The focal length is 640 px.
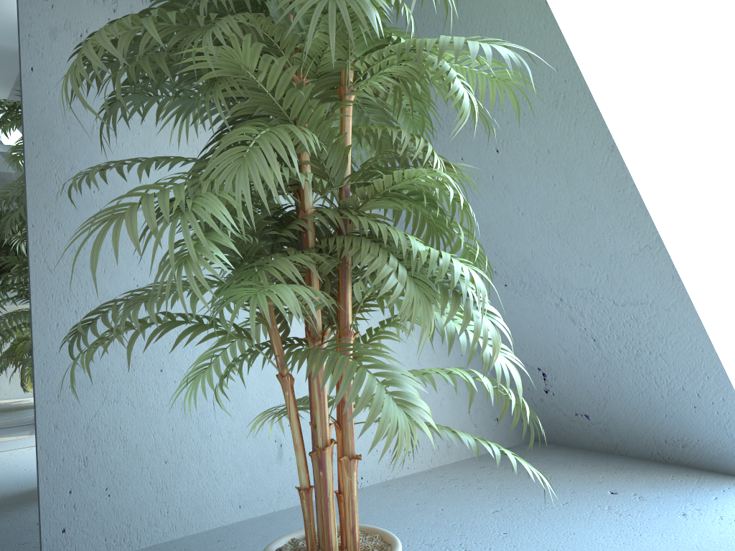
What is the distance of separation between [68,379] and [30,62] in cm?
99

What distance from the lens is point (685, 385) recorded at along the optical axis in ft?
7.53

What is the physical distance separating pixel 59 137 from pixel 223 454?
119 cm

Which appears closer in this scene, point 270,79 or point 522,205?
point 270,79

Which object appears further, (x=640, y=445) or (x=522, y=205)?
(x=640, y=445)

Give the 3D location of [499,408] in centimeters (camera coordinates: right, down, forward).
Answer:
(64, 65, 309)

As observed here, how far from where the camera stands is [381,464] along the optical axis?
265 cm

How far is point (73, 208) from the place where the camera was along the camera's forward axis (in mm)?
2019

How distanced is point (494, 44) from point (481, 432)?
233cm

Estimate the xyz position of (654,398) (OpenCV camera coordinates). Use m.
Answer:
(1.10, 0.47, 2.44)

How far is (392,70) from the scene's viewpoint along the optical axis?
4.18ft

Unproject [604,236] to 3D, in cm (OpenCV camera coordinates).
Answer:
(78, -13, 209)

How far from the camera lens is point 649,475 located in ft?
8.21

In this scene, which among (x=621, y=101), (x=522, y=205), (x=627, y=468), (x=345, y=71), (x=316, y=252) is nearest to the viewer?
(x=316, y=252)

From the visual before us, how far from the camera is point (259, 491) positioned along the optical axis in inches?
91.4

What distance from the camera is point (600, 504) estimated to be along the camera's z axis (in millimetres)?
2202

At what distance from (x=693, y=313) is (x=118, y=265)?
188 cm

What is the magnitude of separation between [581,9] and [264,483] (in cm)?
188

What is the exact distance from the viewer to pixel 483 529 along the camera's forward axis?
6.70 feet

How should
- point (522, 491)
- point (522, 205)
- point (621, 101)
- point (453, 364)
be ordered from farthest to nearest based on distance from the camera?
1. point (453, 364)
2. point (522, 491)
3. point (522, 205)
4. point (621, 101)

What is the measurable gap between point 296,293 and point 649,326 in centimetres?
157

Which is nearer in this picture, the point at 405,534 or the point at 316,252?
the point at 316,252

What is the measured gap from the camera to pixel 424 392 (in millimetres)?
2814
